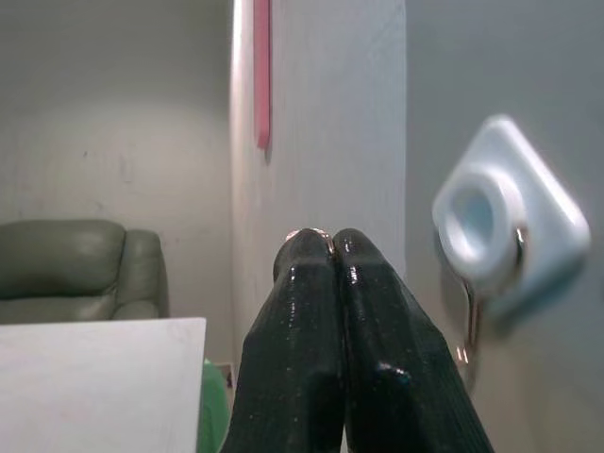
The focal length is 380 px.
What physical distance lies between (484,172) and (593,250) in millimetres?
31

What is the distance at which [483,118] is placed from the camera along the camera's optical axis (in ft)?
0.352

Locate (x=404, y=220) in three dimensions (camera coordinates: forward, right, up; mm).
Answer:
(157, 41, 0)

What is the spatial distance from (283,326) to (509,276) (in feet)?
0.200

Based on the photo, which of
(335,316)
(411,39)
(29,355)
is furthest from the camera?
(29,355)

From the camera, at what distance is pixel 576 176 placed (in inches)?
3.16

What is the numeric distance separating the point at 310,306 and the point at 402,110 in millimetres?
121

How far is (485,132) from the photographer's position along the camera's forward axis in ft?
0.339

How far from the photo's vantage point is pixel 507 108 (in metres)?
0.099

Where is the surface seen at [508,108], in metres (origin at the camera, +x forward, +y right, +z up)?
(0.099, 0.053, 0.030)

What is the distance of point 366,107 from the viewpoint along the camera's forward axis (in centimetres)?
20.0

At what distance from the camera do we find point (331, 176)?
264 millimetres

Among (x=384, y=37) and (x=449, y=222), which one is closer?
(x=449, y=222)

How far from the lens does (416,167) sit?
0.147 metres

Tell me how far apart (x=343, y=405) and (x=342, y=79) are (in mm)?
219

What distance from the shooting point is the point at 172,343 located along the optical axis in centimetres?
82.5

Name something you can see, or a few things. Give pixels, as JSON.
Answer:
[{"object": "green armchair", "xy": [76, 270]}]

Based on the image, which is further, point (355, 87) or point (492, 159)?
point (355, 87)
